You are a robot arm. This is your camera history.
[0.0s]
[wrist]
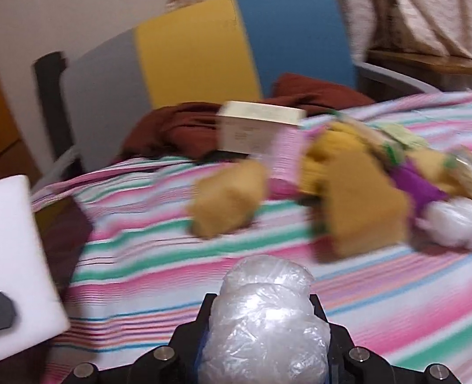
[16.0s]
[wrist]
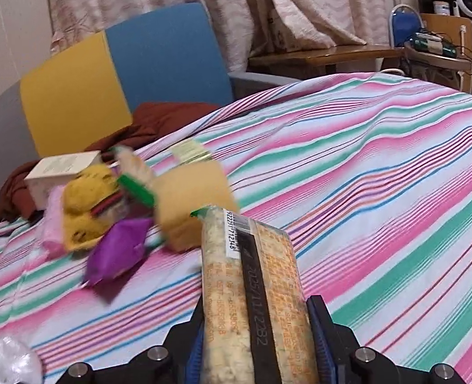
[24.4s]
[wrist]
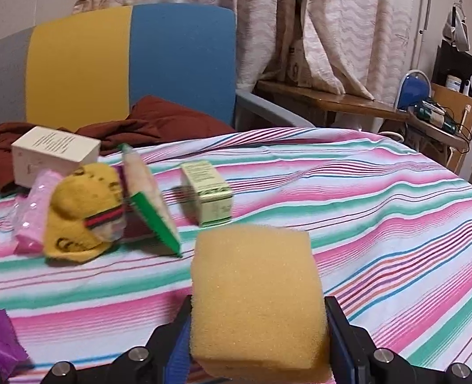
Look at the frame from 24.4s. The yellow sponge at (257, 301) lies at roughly 101 mm from the camera.
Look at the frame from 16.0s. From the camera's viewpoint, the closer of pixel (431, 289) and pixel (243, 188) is pixel (431, 289).
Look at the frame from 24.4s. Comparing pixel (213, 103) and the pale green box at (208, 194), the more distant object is pixel (213, 103).
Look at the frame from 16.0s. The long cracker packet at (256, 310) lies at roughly 92 mm from the camera.
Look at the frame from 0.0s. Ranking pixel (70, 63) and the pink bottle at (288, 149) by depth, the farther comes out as pixel (70, 63).
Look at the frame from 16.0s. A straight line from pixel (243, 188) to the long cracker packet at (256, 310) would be 156 mm long.
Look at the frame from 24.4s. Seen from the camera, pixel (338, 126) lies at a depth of 933 mm.
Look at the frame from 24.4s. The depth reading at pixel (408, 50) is 1379 mm.
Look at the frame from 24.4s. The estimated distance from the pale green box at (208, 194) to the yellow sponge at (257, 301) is 135 mm.
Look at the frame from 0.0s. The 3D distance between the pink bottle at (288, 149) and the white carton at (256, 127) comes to 70 mm.
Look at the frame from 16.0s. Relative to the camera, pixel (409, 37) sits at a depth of 1293 mm.
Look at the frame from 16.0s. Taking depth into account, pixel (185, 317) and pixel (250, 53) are 1240 mm apart.
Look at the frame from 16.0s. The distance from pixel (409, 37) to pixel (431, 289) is 1881 mm.
